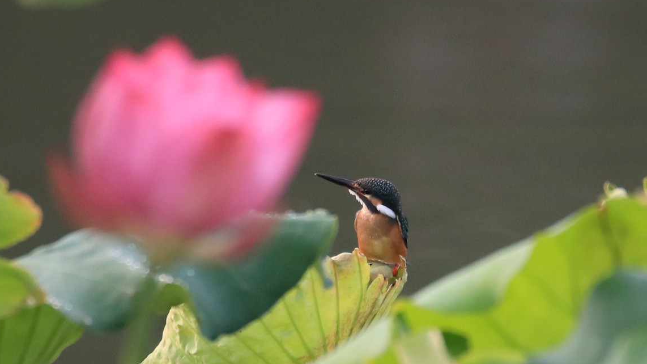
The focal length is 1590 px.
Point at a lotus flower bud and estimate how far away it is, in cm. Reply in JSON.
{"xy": [180, 144], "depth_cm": 90.1}
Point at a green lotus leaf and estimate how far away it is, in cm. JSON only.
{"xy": [270, 334], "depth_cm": 126.0}
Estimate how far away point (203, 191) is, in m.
0.902
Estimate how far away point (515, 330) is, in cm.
107.2
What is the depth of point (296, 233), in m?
1.092
